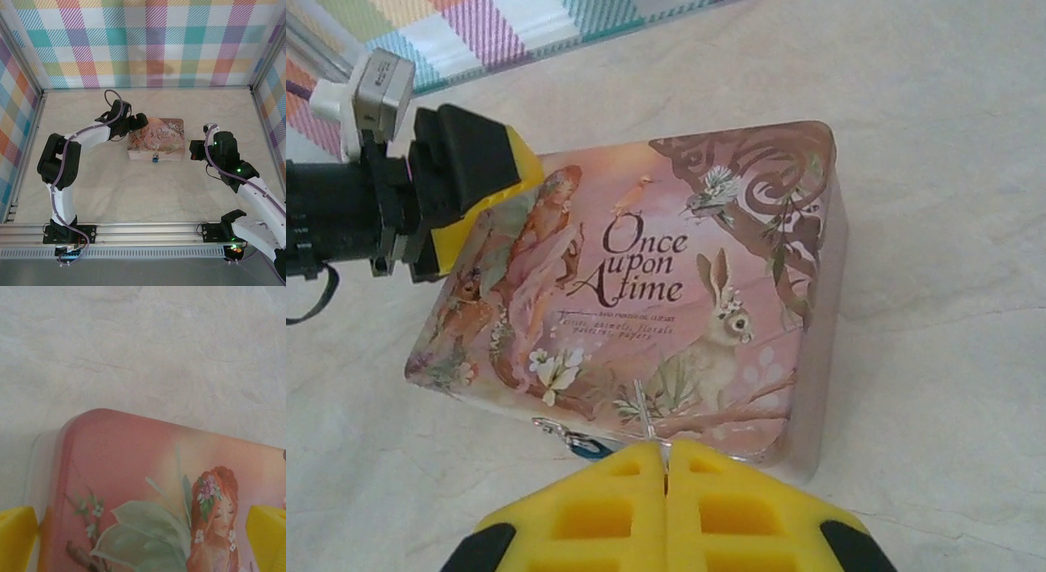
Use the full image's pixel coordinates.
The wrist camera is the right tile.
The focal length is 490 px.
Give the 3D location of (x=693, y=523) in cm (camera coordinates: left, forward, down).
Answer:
(-0.4, 6.4, 3.1)

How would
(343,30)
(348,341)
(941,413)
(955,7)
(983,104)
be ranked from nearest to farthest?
(941,413), (983,104), (955,7), (348,341), (343,30)

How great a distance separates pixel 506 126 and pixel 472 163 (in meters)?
0.04

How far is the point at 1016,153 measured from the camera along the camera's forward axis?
0.966 ft

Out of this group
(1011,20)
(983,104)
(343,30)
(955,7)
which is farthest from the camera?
(343,30)

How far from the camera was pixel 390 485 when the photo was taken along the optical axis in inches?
15.05

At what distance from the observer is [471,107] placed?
0.63m

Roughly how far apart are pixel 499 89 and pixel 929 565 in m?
0.64

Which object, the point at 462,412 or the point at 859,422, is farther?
the point at 462,412

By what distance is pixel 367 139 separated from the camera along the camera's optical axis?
0.875 ft

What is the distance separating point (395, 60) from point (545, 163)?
0.11m

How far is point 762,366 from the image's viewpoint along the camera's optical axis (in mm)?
210

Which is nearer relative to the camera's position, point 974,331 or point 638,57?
point 974,331

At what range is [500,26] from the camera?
0.62 meters

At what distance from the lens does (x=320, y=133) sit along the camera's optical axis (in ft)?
2.44

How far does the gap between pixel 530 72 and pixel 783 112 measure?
1.179 ft

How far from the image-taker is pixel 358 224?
26.4 cm

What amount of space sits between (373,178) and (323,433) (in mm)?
317

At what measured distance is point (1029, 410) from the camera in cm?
23.4

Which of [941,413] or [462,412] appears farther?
[462,412]

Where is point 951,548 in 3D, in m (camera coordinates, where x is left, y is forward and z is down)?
(-0.130, 0.222, 0.119)

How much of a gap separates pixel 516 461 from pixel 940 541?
26.1cm

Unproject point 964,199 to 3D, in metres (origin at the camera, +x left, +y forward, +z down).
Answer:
(-0.180, 0.295, -0.052)
